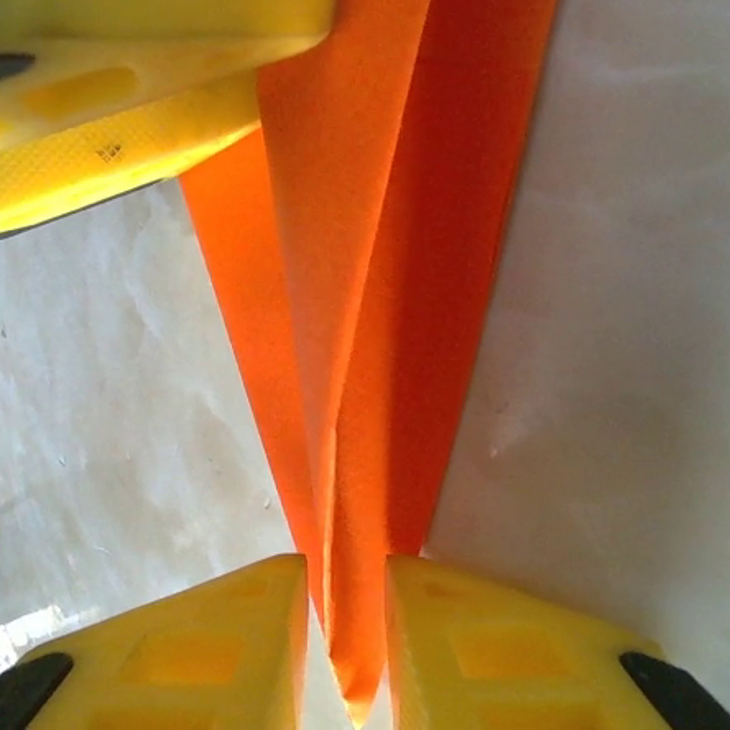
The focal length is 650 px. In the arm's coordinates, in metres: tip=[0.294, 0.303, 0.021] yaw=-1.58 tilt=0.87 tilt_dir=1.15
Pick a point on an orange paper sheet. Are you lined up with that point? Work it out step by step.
Orange paper sheet: pixel (349, 224)
Going straight down, the gripper lands at: (365, 578)
Gap right in the picture: about 0.002 m
Gap up in the picture: about 0.051 m
Picture right, in the arm's axes = (cos(yaw), sin(yaw)) = (cos(-1.58), sin(-1.58)) = (-0.009, -1.000)
Picture up, in the arm's axes = (-sin(yaw), cos(yaw)) = (1.000, -0.009)
Move = gap right * picture right + gap up * picture up = 0.002 * (-0.009, -1.000) + 0.051 * (1.000, -0.009) = (0.051, -0.002) m
New position = tip + move = (0.294, 0.303) + (0.051, -0.002) = (0.345, 0.301) m
Length of the move = sqrt(0.051^2 + (-0.002)^2) = 0.051 m
Lined up (within 0.02 m)? 0.051 >= 0.02, so no
